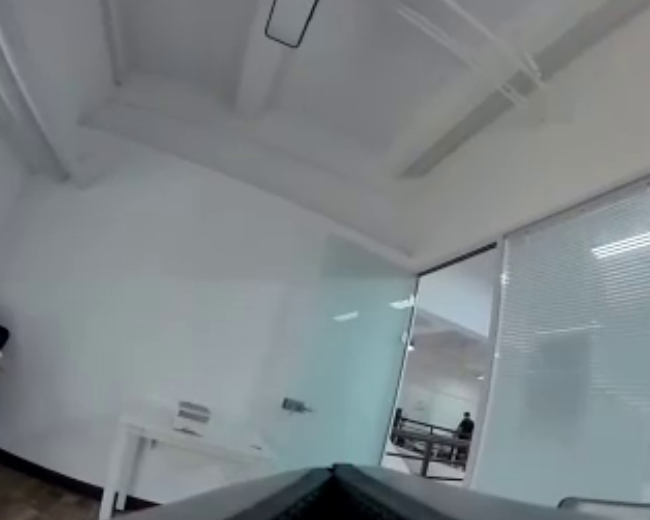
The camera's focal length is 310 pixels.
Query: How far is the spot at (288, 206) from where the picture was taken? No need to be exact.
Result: 251 centimeters
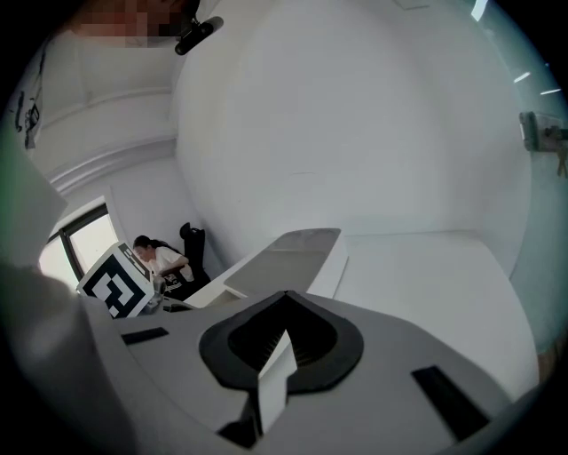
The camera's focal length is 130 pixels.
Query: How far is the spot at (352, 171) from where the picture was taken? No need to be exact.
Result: 34 centimeters
